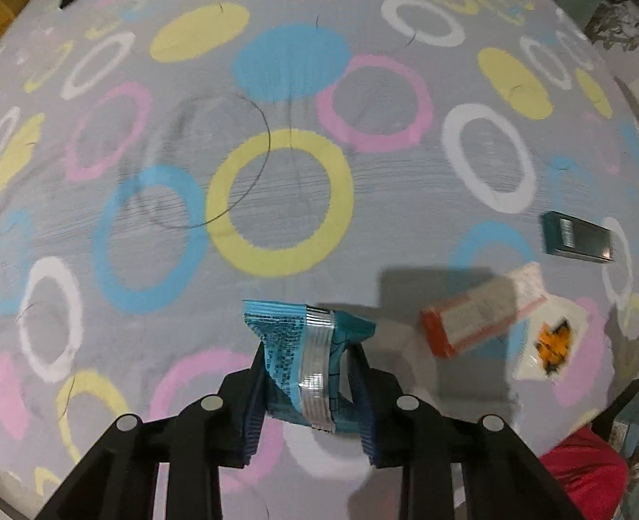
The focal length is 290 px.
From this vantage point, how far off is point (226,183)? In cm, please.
18.8 centimetres.
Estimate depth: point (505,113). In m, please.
0.217 metres.
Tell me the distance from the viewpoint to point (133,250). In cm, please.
17.6 centimetres.
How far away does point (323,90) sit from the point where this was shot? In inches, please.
8.1 inches.
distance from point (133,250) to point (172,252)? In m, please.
0.033 metres.
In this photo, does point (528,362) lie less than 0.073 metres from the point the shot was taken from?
No.
